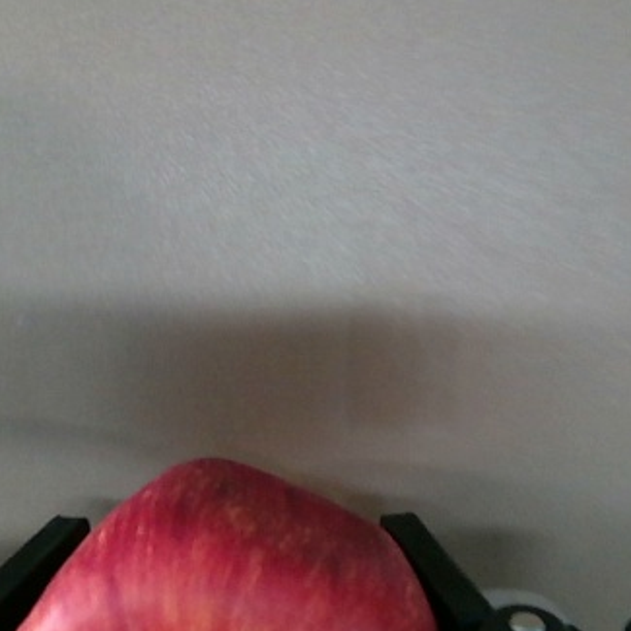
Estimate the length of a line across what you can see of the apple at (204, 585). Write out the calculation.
Physical span ≈ 5.5 cm
Endpoints: (49, 585), (420, 585)
Span in the image = 420 - 49 = 371 px
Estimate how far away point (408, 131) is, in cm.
16.3
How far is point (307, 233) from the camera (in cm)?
16.3
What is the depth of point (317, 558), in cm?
10.9
